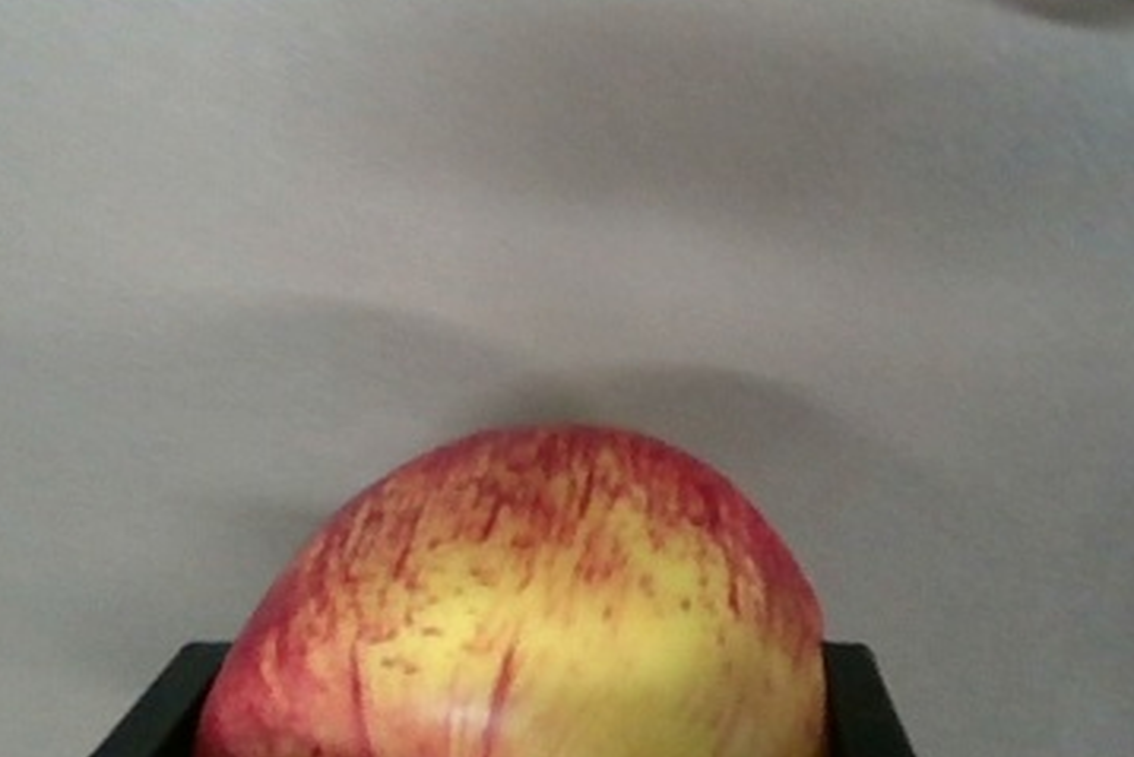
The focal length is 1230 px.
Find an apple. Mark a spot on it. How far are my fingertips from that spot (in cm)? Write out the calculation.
Where the fingertips would meet: at (522, 734), depth ≈ 16.4 cm
Apple: at (514, 723), depth ≈ 11.7 cm
Forward = object depth - fingertip depth = 11.7 - 16.4 = -4.7 cm
Right of the fingertips ≈ 0.2 cm
Down from the fingertips ≈ -1.9 cm
Total distance = sqrt(forward^2 + right^2 + down^2) = sqrt((-4.7)^2 + 0.2^2 + (-1.9)^2) = 5.1 cm
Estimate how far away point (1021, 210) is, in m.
0.19
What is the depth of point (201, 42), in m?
0.18
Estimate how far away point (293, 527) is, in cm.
20.3
